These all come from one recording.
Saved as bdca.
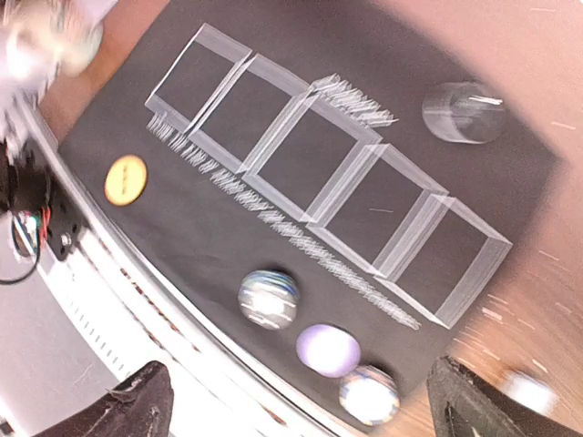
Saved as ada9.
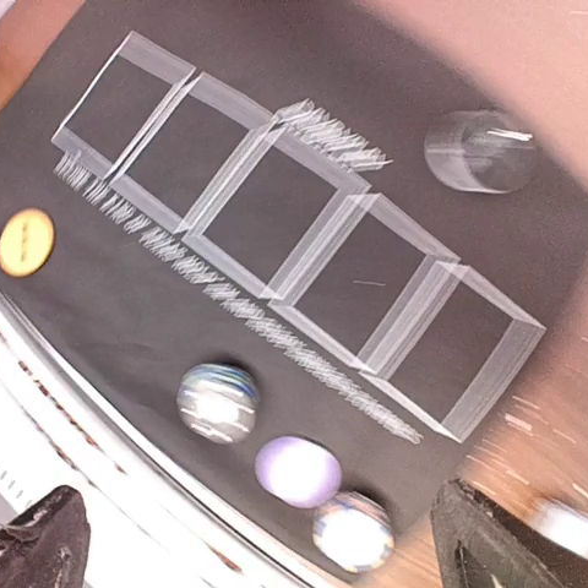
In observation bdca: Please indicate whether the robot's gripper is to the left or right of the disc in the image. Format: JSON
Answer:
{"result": "right"}
